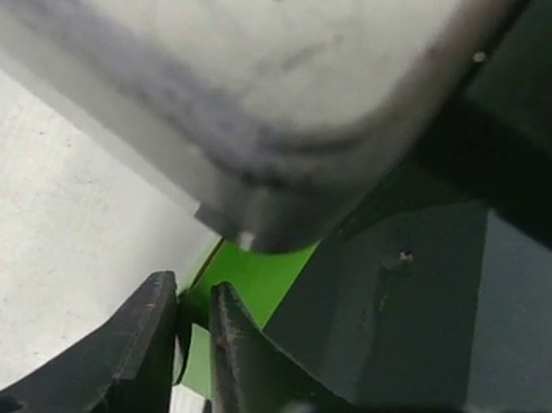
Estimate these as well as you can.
- pixel (331, 369) depth (metres): 0.343
- larger camera distance pixel (330, 248) or the box at pixel (256, 282): pixel (330, 248)
- depth to pixel (16, 401) (metres): 0.072
